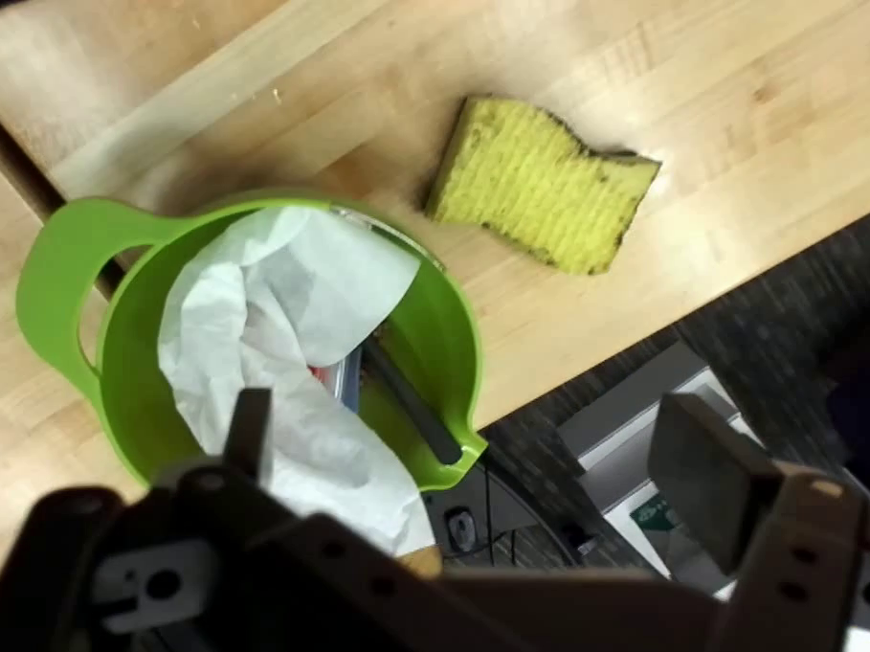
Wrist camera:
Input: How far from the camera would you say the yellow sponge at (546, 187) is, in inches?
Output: Roughly 14.7 inches from the viewpoint.
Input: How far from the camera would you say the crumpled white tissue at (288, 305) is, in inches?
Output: Roughly 13.9 inches from the viewpoint.
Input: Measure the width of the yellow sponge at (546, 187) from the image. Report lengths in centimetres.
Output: The yellow sponge at (546, 187): about 6.7 centimetres.
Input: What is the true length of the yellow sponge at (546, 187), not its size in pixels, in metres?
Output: 0.113 metres.
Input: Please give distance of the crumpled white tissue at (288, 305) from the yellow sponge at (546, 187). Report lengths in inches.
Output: Just about 6.0 inches.
